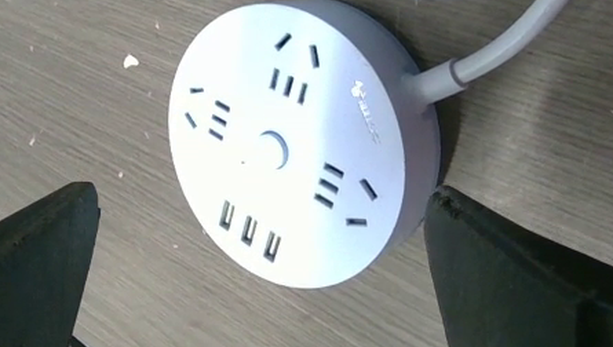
nearest to cam (the spot at pixel (346, 327)|the spot at pixel (358, 156)): the spot at pixel (358, 156)
straight-line distance the spot at pixel (452, 193) to the spot at pixel (358, 156): 6.6cm
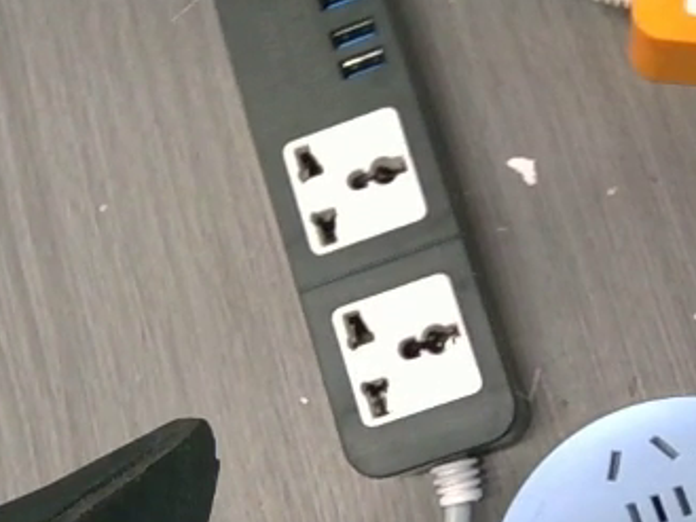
nearest to cam (the spot at pixel (481, 235)|the spot at pixel (546, 504)): the spot at pixel (546, 504)
straight-line distance the spot at pixel (422, 375) to the spot at pixel (481, 235): 5.5cm
